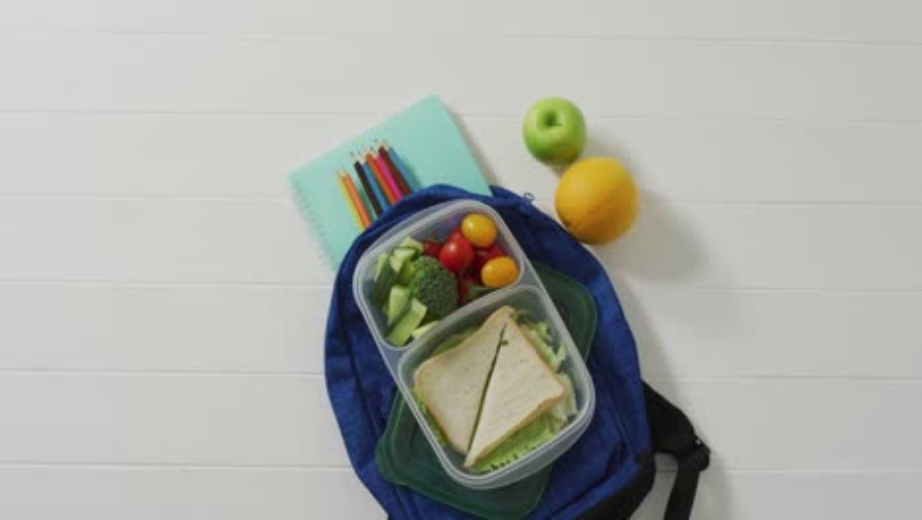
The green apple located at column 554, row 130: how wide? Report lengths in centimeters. 6.0 cm
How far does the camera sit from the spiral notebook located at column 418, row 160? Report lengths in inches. 40.8 in
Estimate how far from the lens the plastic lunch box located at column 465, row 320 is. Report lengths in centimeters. 97.7 cm
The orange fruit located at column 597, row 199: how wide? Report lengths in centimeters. 7.5 cm
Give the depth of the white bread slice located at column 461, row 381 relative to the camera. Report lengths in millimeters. 964 mm
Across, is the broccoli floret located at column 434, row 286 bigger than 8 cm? no
